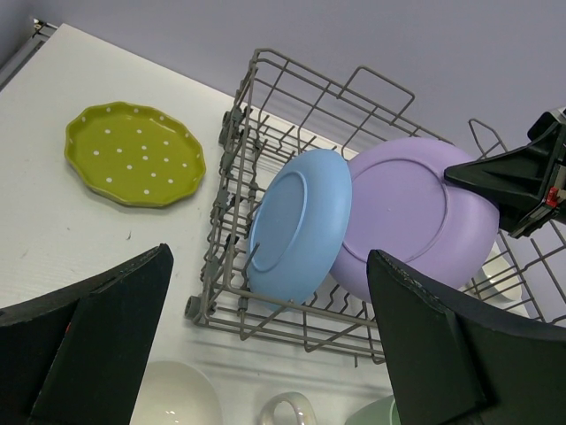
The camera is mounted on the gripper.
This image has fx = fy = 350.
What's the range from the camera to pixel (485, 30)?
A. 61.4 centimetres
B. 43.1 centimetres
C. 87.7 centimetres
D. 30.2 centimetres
A

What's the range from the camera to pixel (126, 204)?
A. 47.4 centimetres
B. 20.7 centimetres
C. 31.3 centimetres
A

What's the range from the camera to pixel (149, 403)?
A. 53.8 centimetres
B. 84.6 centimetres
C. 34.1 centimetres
C

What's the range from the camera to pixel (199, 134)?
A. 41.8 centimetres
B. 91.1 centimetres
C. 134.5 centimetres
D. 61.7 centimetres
D

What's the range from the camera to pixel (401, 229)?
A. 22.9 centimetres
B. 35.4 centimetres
B

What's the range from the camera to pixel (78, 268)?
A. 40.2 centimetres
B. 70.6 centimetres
A

